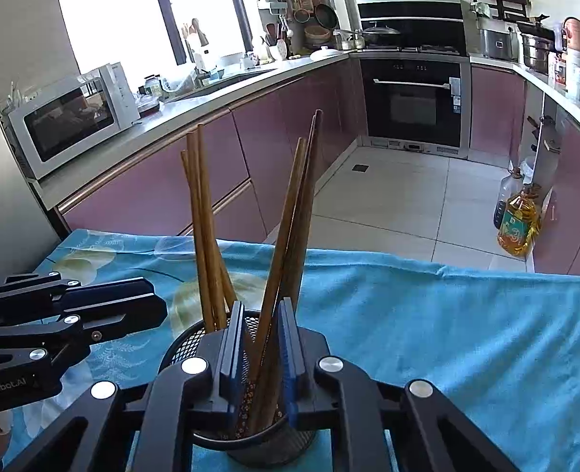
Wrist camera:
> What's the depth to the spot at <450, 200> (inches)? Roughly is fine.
62 in.
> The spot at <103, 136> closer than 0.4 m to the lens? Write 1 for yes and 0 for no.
0
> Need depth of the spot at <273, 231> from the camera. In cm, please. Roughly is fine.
145 cm.
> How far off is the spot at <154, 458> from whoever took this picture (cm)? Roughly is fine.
4 cm.
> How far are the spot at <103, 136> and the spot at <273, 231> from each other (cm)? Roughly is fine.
91 cm.
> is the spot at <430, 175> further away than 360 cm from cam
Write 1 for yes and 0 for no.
0
